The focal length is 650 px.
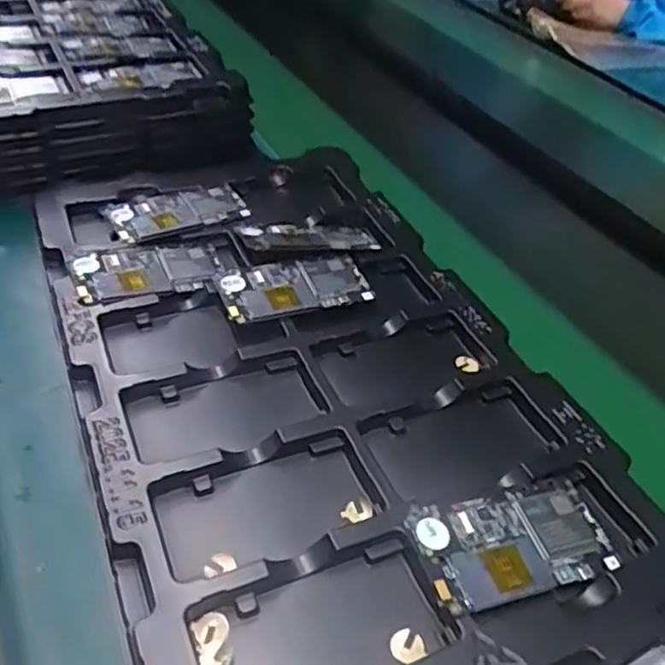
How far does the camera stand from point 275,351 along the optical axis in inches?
19.71

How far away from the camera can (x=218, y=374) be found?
483mm

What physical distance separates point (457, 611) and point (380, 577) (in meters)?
0.05

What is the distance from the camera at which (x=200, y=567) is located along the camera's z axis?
372 millimetres

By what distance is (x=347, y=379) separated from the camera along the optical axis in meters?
0.49

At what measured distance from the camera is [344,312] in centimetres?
54.2

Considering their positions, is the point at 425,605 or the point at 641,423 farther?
the point at 641,423

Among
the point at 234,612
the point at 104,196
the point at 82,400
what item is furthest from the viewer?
the point at 104,196

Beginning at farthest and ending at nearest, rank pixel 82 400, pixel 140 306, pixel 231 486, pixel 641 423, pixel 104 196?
pixel 641 423 > pixel 104 196 > pixel 140 306 > pixel 82 400 > pixel 231 486

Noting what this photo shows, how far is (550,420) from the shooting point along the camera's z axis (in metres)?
0.46

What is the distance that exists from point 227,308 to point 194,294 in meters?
0.04

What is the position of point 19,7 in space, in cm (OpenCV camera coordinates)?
(-38.9, -40.4, 81.2)

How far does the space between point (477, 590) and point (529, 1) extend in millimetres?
1377

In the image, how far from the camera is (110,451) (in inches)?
16.04

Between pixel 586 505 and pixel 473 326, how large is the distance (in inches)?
6.95

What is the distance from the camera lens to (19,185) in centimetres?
63.3

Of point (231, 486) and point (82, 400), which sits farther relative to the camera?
point (82, 400)

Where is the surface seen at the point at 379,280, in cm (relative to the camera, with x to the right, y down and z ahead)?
(4.1, -4.6, 58.0)

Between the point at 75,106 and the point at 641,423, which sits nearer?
the point at 75,106

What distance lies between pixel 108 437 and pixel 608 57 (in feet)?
3.73

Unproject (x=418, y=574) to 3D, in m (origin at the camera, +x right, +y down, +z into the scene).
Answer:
(0.048, 0.137, 0.369)

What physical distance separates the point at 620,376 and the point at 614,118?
61.0 cm

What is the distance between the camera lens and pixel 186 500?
40.1 cm
